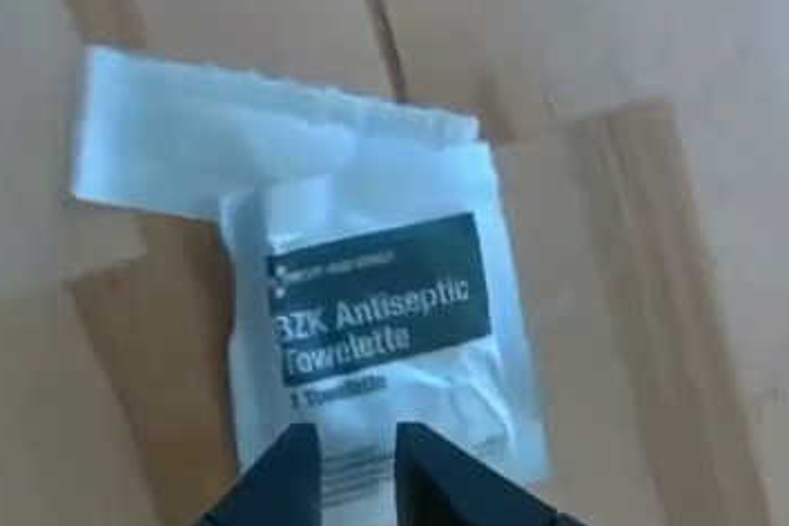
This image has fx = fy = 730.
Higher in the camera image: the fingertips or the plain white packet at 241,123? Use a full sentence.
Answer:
The plain white packet at 241,123 is higher in the camera image.
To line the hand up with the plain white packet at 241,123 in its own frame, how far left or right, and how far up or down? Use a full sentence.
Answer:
The in-plane displacement from the gripper axis to the plain white packet at 241,123 amounts to 2.0 cm left and 4.7 cm up.
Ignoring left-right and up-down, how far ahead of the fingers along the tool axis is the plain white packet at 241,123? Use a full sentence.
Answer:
Ignoring sideways offset, the plain white packet at 241,123 is ahead of the fingertips along the approach axis by 2.0 cm.
